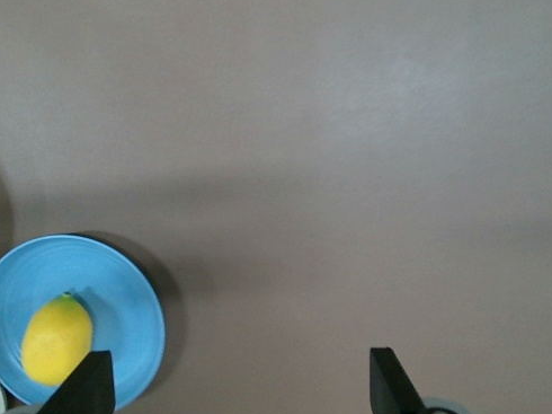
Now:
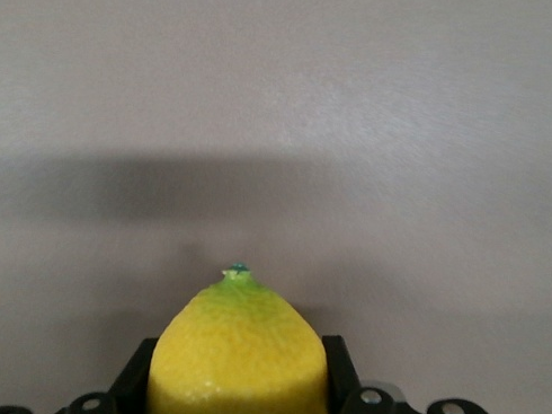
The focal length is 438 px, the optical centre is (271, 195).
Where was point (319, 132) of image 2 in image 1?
[419, 78]
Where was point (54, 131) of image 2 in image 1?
[305, 92]
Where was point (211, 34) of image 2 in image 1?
[369, 42]
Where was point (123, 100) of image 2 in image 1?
[334, 75]
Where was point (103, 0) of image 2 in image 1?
[321, 33]
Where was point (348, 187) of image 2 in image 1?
[434, 100]
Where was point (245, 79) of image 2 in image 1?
[385, 59]
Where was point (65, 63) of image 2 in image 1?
[307, 62]
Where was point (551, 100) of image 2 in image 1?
[516, 51]
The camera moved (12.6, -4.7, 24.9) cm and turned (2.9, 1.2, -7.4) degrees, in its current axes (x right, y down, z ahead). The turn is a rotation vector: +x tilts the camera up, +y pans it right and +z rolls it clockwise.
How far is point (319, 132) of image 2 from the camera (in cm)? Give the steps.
In image 1: (419, 78)
Lens distortion: small
Corrected for the turn = (419, 78) rotated by (-2.9, -1.2, 7.4) degrees = (419, 121)
Shift in x = 419 - 319 = 100 px
Pixels from centre = 419 - 271 = 148 px
Depth = (focal length × move right - pixels from centre × move ahead) / shift = (438 × 12.6 - 148 × 24.9) / 100 = (5518.8 - 3685.2) / 100 = 1833.6 / 100 = 18.3 cm
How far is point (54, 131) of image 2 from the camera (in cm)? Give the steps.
In image 1: (305, 92)
Lens distortion: small
Corrected for the turn = (305, 92) rotated by (-2.9, -1.2, 7.4) degrees = (307, 120)
Shift in x = 307 - 54 = 253 px
Pixels from centre = 307 - 271 = 36 px
Depth = (focal length × move right - pixels from centre × move ahead) / shift = (438 × 12.6 - 36 × 24.9) / 253 = (5518.8 - 896.4) / 253 = 4622.4 / 253 = 18.3 cm
